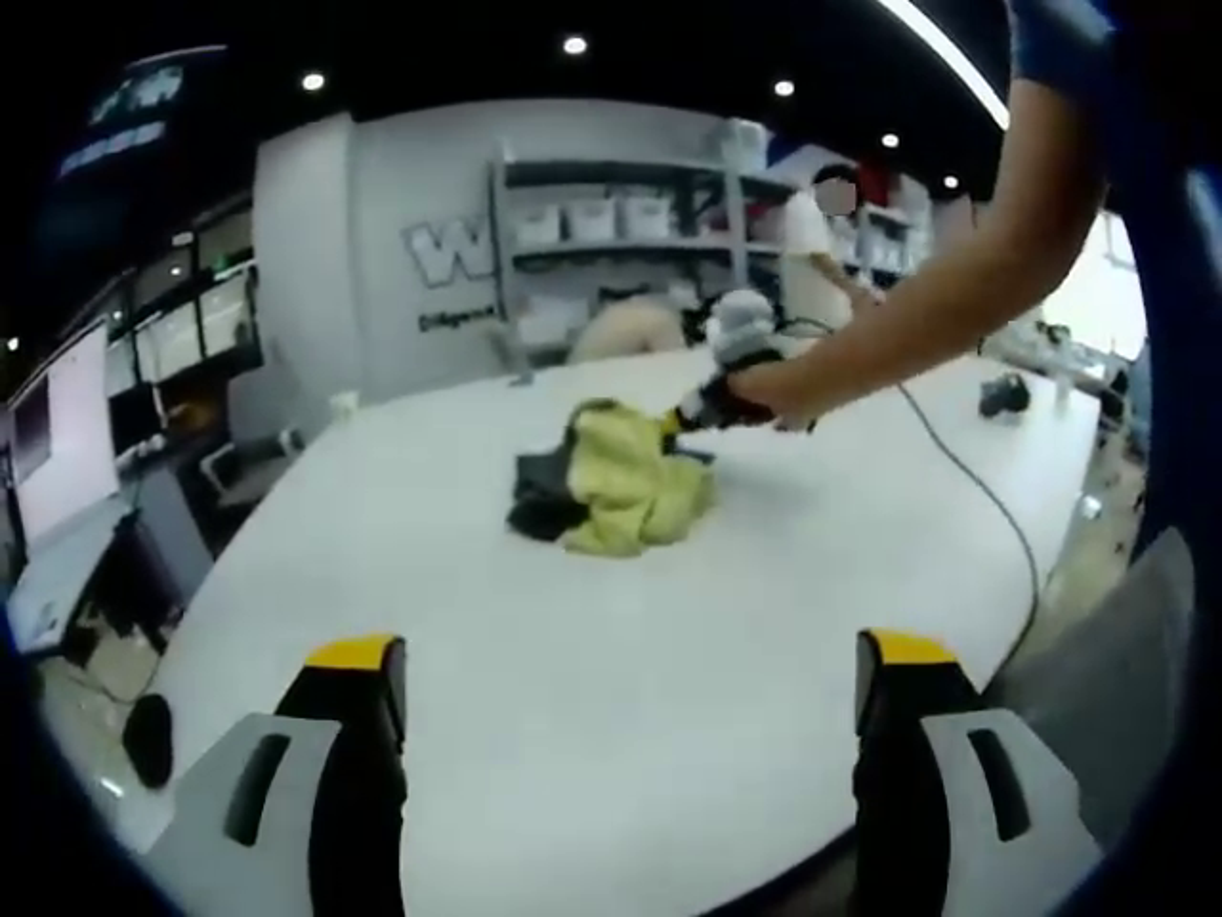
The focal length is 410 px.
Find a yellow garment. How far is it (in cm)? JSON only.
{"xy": [646, 497], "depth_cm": 38.6}
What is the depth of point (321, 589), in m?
0.308
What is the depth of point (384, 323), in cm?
227.9
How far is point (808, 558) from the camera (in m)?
0.322
